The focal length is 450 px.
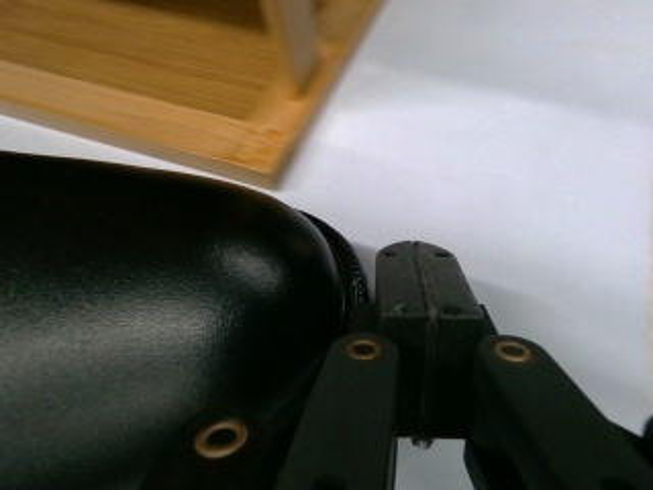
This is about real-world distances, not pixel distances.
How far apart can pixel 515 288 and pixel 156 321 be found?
101mm

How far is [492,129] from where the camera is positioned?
160 millimetres

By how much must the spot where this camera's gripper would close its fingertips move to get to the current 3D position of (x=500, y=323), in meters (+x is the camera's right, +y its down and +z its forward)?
(0.032, 0.017, 0.015)

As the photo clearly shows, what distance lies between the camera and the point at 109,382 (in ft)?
0.251

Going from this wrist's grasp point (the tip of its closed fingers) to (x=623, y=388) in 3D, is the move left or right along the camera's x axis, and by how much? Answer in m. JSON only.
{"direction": "right", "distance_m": 0.062}

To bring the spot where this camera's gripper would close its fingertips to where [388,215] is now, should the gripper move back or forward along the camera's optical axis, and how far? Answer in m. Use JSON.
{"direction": "forward", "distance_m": 0.037}

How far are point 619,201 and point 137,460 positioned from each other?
0.498 feet

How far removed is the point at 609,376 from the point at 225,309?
105mm

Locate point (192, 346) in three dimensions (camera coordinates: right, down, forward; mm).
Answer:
(-23, 17, 78)

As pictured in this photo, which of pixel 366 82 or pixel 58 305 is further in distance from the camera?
pixel 366 82

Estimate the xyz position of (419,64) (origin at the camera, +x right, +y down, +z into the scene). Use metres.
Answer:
(0.039, -0.075, 0.180)

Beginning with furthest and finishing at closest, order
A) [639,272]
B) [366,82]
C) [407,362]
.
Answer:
1. [366,82]
2. [639,272]
3. [407,362]

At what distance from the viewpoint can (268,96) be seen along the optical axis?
0.172 m

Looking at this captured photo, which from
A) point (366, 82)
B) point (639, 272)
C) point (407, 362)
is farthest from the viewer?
point (366, 82)

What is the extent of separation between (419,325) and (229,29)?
0.180 meters

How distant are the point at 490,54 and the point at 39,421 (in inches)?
7.38

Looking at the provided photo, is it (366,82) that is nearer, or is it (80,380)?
(80,380)

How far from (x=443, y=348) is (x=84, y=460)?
61mm

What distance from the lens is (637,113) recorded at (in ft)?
0.509

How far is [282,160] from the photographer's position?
160 mm

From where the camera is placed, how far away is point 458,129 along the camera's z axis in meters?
0.162

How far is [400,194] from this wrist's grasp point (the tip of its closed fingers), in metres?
0.047

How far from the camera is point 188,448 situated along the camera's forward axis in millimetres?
56

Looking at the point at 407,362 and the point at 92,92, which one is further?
the point at 92,92

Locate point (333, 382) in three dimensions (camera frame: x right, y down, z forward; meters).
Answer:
(0.001, 0.020, 0.063)

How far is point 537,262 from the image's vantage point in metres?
0.133

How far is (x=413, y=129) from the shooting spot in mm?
165
